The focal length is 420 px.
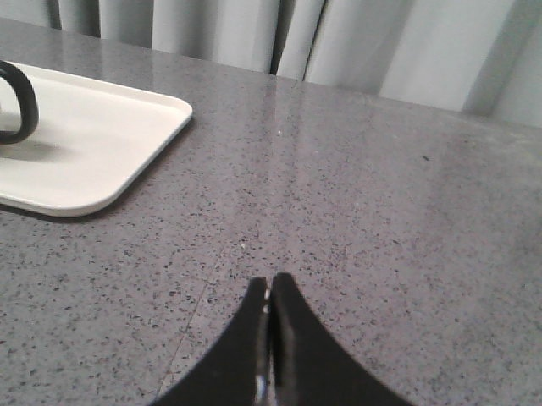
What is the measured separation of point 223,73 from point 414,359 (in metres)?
0.476

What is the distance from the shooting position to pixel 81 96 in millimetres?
448

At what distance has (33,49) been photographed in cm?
55.6

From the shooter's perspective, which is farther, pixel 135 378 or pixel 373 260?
pixel 373 260

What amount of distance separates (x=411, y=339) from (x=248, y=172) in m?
0.195

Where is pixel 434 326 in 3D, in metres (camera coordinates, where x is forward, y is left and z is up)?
(0.251, -0.099, -0.080)

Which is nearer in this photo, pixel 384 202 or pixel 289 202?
pixel 289 202

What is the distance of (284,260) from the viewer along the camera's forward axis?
281 mm

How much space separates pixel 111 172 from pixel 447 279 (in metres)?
0.264

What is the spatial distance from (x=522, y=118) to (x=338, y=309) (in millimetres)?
538

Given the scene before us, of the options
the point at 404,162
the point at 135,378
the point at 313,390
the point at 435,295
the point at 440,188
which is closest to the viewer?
the point at 313,390

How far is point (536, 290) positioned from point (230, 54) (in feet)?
1.663

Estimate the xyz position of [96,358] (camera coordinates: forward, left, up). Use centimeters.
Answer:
(20.2, 8.3, -7.9)

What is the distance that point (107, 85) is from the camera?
457mm

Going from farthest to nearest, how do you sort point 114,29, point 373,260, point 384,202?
point 114,29 → point 384,202 → point 373,260

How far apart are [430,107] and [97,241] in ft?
1.650

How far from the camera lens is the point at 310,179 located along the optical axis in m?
0.380

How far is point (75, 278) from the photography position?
241 mm

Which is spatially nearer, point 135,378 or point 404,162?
point 135,378

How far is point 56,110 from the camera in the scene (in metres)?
0.413

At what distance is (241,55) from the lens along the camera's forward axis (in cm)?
63.0

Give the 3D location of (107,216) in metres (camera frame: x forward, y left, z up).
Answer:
(0.291, 0.112, -0.016)

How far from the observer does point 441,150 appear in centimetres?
48.2
